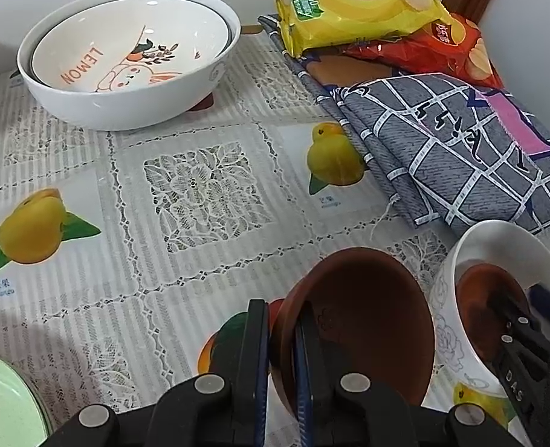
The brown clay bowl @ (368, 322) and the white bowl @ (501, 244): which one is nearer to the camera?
The brown clay bowl.
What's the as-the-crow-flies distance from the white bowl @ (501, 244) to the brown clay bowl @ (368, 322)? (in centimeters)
16.3 cm.
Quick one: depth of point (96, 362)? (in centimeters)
19.1 cm.
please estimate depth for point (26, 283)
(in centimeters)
20.4 cm.
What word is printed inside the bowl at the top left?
The word "LEMON" is printed inside it.
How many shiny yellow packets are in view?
There is one shiny yellow packet.
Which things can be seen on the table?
There are white, brown and pale green bowls, a folded cloth, and yellow and red packets on a tablecloth.
